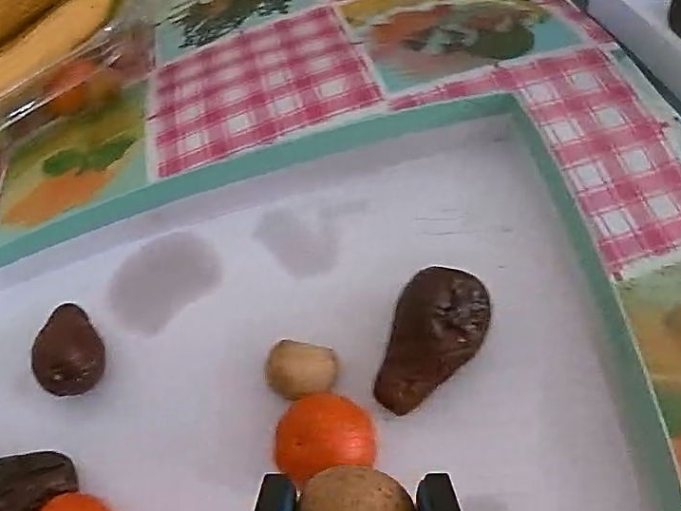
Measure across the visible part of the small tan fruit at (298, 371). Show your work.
Real size ≈ 2.7 cm
Edge pixels: (265, 365), (337, 379)
Size in pixels = sqrt((337 - 265)^2 + (379 - 365)^2) = 73 px
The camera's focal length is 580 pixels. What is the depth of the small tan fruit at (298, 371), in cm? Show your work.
Distance from the camera = focal length * real size / size in pixels = 580 * 2.7 / 73 = 21.5 cm
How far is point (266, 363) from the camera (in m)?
0.21
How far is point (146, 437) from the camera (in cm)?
23.0
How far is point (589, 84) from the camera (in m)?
0.26
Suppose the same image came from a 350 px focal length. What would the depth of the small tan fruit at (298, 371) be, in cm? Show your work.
Distance from the camera = focal length * real size / size in pixels = 350 * 2.7 / 73 = 12.9 cm
